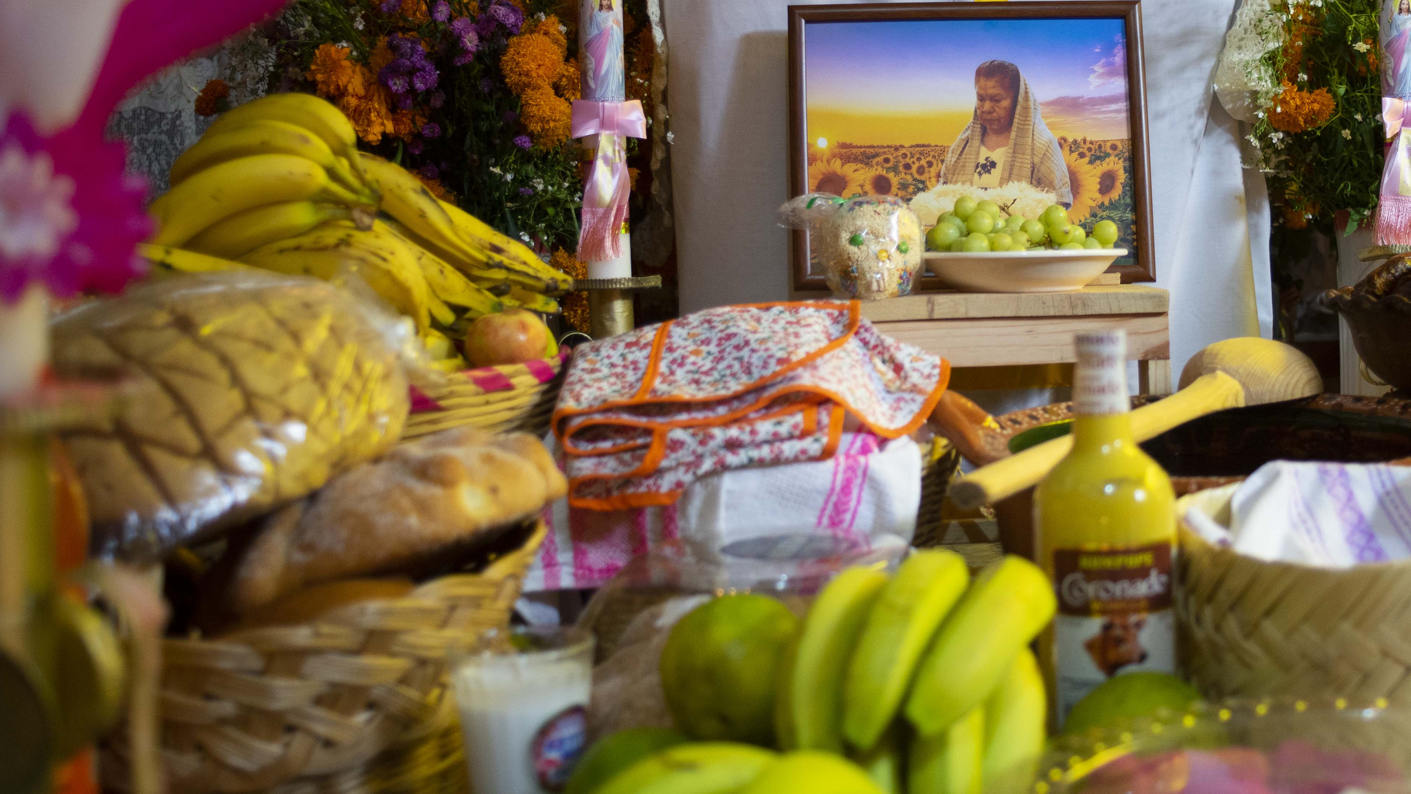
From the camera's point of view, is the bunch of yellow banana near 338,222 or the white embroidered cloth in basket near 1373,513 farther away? The bunch of yellow banana is deeper.
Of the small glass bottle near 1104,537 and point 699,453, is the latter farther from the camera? Yes
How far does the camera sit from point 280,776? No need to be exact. Its depth is about 102 cm.
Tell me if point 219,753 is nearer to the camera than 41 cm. No
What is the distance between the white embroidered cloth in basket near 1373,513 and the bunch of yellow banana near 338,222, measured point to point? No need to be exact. Roughly 110 cm.
